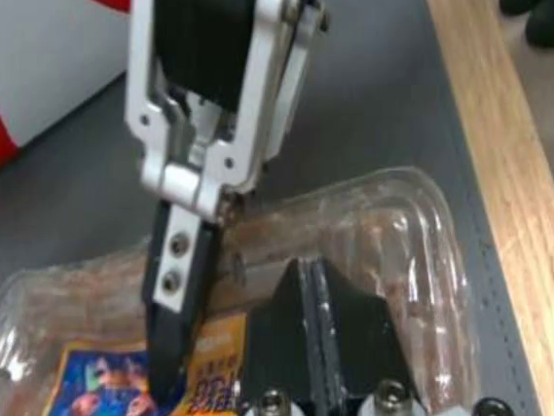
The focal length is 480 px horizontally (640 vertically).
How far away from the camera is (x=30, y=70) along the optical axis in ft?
0.934

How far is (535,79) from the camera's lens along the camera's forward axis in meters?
1.093

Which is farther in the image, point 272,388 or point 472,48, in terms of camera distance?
point 472,48

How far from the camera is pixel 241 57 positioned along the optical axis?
12.1 centimetres

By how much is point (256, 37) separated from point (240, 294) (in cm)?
8.3

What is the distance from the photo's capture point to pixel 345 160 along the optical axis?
0.201 meters

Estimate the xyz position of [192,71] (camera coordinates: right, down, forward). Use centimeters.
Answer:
(-2.3, -2.7, 12.8)

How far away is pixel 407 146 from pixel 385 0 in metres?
0.073

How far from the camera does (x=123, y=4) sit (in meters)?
0.276

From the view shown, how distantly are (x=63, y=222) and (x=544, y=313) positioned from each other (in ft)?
0.703

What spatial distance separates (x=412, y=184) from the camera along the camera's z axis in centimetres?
18.0

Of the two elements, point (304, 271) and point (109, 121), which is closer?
point (304, 271)

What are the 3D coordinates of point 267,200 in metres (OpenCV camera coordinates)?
(-0.004, -0.002, 0.205)

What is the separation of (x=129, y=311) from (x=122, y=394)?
0.025m

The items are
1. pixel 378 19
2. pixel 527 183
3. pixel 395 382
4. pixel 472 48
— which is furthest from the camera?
pixel 378 19

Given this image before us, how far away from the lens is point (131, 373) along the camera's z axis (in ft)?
0.601

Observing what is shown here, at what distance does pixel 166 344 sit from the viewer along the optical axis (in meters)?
0.150

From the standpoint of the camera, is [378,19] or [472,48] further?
[378,19]

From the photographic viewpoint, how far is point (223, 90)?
0.128 metres

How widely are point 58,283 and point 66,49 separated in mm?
119

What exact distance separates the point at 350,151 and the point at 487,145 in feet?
0.175

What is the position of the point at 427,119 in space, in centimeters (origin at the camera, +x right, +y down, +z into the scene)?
(6.1, -2.7, 19.3)

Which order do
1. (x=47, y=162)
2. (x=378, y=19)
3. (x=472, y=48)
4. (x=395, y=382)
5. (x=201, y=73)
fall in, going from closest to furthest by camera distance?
(x=395, y=382) < (x=201, y=73) < (x=472, y=48) < (x=378, y=19) < (x=47, y=162)
